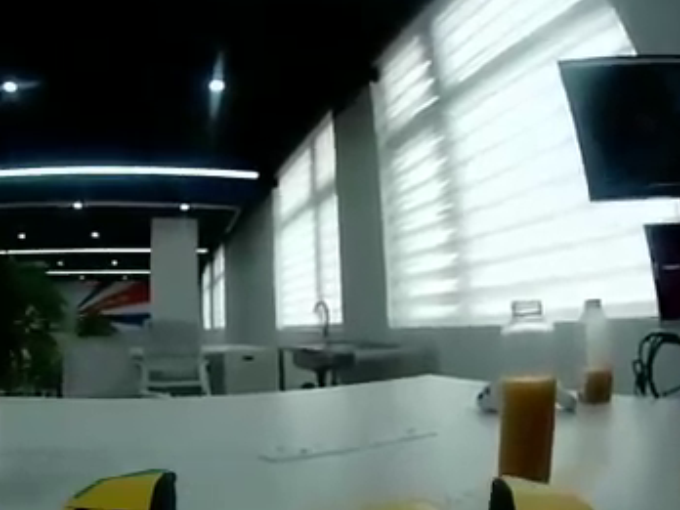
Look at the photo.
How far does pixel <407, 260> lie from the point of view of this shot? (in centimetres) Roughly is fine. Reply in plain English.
The distance from the camera to pixel <407, 260> is 232 centimetres.
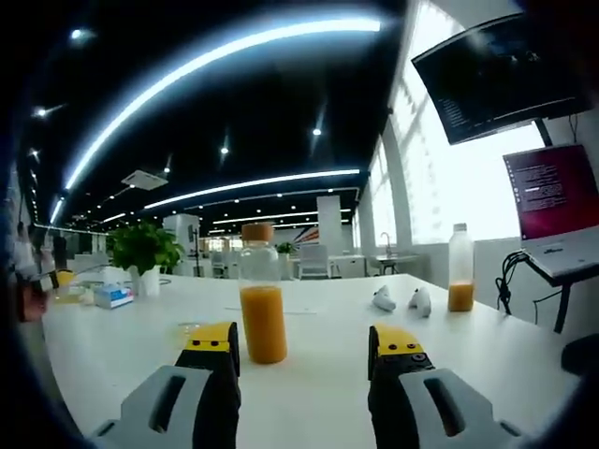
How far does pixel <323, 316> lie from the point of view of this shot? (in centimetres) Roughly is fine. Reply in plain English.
The distance from the camera to pixel <323, 316> is 48 centimetres.
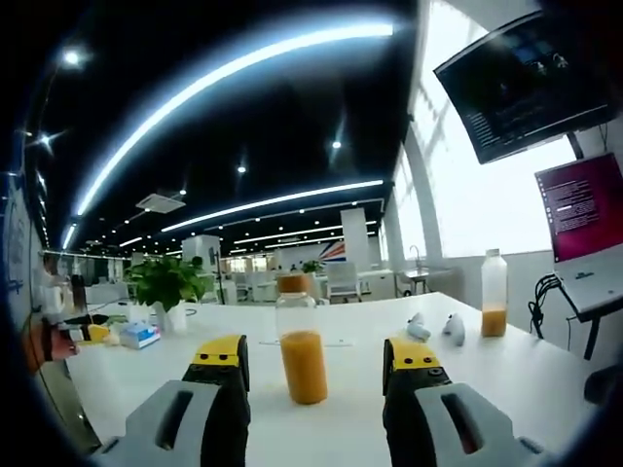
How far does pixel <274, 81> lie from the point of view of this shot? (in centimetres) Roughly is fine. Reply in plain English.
The distance from the camera to pixel <274, 81> is 174 centimetres.
